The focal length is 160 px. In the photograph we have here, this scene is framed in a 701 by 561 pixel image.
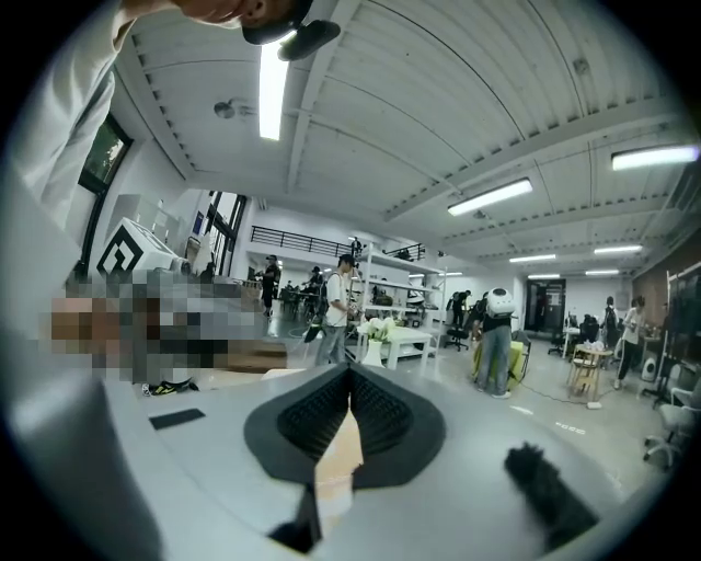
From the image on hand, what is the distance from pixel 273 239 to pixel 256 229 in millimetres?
755

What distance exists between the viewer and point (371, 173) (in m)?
2.14

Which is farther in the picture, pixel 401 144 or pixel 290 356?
pixel 290 356

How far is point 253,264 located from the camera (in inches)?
206.27

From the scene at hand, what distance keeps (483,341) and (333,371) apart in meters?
2.67

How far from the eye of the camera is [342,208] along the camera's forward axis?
2944 mm

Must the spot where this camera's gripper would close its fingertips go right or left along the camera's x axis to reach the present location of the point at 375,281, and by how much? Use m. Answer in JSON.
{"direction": "right", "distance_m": 0.329}

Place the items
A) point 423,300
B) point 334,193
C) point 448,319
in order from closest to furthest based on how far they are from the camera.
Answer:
point 334,193 → point 423,300 → point 448,319

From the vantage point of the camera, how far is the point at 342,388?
0.321 feet

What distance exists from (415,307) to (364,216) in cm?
203.8

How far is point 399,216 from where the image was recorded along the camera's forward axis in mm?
2935

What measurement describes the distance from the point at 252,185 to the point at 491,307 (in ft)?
13.03

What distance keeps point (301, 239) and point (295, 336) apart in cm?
338.0

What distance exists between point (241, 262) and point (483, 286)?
8.08m

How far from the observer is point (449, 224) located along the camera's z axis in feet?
10.45

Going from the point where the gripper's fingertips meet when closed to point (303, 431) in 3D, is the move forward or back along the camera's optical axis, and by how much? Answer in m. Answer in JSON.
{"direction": "back", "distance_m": 0.049}

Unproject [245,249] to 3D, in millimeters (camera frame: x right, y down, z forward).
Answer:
(-3817, -1124, 5078)

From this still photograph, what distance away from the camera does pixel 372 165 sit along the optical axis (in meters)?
1.97

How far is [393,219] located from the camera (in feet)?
10.24

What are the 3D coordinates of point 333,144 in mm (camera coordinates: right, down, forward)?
(-260, -1658, 1635)

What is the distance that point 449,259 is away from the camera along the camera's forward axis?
5070 millimetres

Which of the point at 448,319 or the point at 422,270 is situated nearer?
the point at 422,270

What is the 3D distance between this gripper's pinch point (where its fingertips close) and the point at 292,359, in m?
2.68

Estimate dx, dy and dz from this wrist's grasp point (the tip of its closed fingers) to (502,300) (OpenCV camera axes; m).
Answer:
(1.846, 0.189, 1.536)

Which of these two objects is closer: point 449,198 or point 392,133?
point 392,133

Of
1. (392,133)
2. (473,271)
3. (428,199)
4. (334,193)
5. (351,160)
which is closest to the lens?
(392,133)

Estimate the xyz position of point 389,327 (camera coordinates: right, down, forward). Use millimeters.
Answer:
(146, 195, 678)
